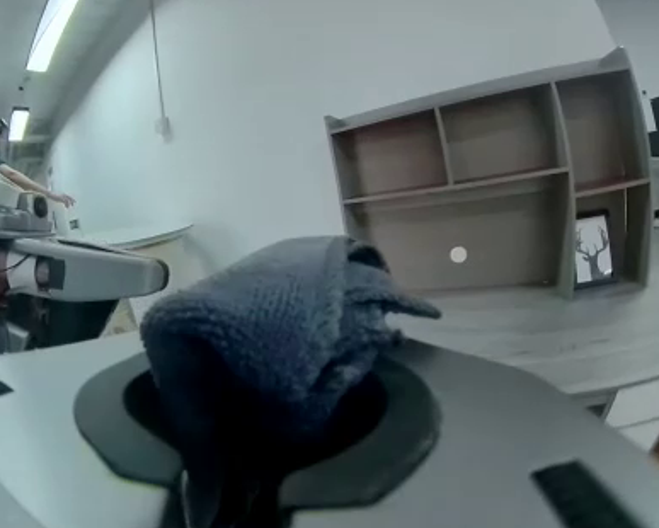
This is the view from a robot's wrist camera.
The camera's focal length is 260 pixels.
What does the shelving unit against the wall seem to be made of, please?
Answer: Wood or wood-like panels
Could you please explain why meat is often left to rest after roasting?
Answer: Resting helps the meat keep its juices when it is cut.
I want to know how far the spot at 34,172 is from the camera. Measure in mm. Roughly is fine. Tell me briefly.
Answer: The spot at 34,172 appears at a camera distance of 2477 millimeters.
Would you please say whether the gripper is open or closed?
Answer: I can't tell whether it is open or closed, because its jaws aren't clearly visible.
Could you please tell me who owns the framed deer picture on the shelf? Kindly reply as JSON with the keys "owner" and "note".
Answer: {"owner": null, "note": "The photo can't show who owns the picture."}
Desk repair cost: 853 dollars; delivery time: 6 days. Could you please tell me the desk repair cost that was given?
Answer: 853 dollars
